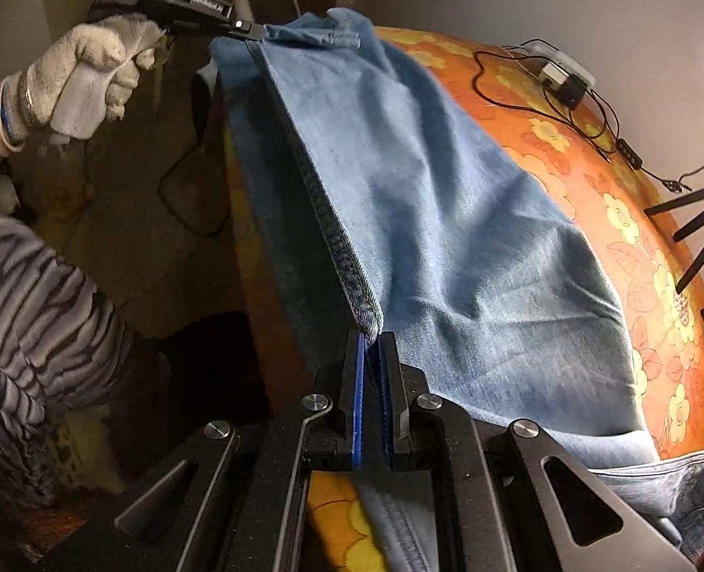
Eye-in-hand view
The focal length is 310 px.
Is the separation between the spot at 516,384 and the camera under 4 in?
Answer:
no
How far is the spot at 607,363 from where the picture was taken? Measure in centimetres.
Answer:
around 16.1 cm
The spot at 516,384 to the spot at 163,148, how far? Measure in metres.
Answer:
around 1.026 m
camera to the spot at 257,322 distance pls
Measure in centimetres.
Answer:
around 16.6 cm
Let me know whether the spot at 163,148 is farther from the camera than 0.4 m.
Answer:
yes
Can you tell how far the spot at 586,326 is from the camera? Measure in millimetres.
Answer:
around 175 mm
